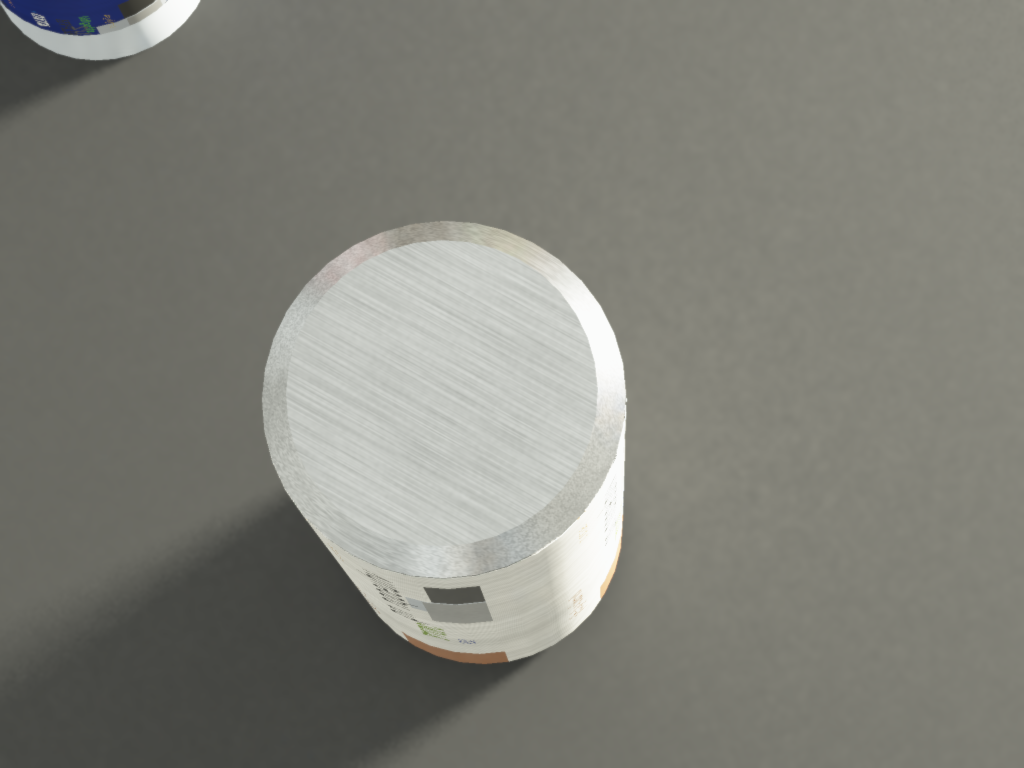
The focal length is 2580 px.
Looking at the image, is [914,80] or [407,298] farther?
[914,80]

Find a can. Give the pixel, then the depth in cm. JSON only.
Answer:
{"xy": [455, 435], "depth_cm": 36.9}

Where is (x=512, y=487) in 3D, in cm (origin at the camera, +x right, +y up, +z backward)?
(0.0, -1.5, -36.8)

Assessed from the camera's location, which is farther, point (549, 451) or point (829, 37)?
point (829, 37)

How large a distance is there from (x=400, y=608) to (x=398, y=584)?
0.126ft

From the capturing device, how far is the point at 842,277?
0.510 meters

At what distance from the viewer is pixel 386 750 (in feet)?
1.621

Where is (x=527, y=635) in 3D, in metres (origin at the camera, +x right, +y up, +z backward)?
(0.003, -0.045, -0.459)

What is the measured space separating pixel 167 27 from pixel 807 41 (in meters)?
0.129

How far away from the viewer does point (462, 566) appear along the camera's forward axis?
368 millimetres

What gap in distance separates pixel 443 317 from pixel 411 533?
0.032 metres

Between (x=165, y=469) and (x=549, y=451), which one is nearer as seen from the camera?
(x=549, y=451)

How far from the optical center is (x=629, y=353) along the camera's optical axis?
0.508 meters

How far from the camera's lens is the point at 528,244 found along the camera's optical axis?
1.241 ft

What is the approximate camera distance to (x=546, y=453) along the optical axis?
0.368 metres

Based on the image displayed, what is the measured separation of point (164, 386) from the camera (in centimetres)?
51.0

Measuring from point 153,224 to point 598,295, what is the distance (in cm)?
9.0

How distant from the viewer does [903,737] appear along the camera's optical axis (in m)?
0.491
